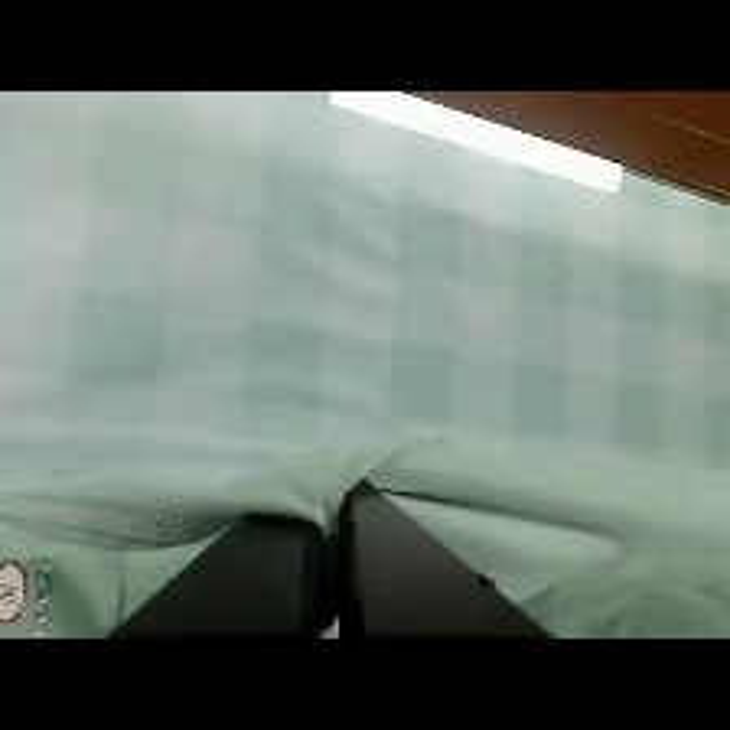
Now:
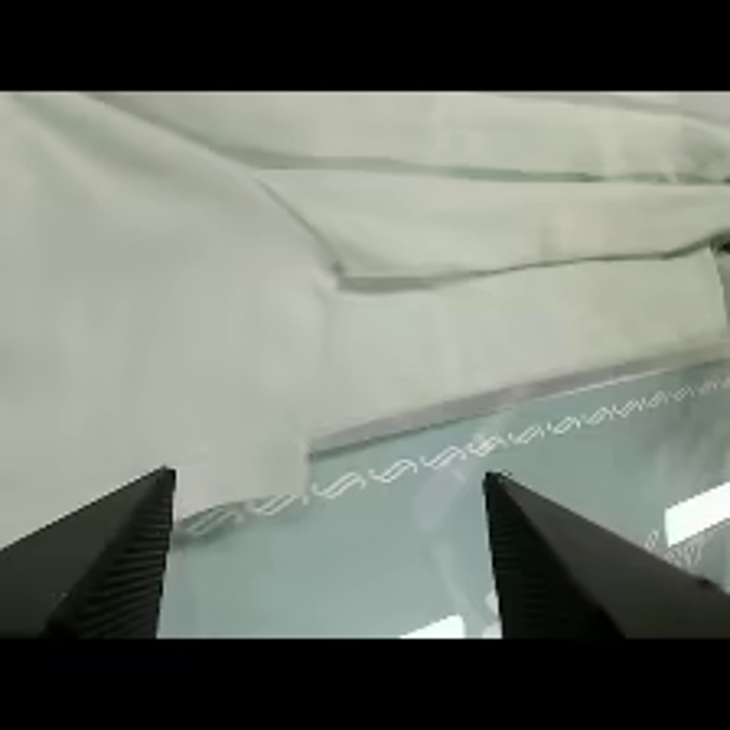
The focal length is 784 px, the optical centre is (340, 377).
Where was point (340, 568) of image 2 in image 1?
out of view
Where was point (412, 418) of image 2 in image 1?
out of view
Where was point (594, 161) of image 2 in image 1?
out of view
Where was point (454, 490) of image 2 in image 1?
out of view
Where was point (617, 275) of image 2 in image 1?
out of view
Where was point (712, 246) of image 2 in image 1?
out of view
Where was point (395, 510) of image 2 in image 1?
out of view
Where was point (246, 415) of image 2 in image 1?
out of view
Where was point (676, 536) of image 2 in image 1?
out of view
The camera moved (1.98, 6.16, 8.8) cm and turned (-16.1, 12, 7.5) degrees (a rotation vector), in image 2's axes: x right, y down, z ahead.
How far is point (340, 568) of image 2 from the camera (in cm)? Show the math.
Same point in image 1: out of view, so can't triangulate
Estimated depth ≈ 37.6 cm
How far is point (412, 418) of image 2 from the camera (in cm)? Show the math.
Same point in image 1: out of view, so can't triangulate
Estimated depth ≈ 40.4 cm
